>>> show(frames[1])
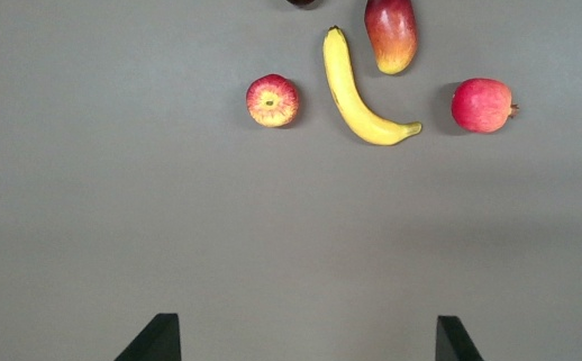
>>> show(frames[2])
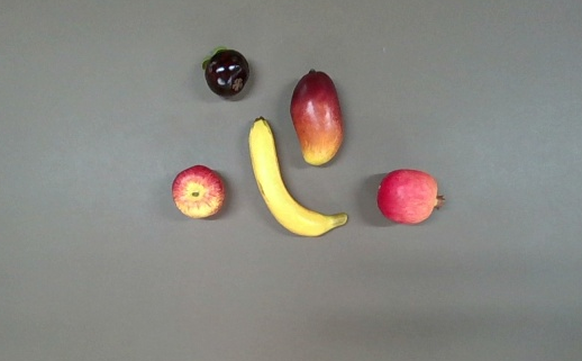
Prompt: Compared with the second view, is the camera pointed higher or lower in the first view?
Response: lower

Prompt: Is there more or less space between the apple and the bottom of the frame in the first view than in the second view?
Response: more

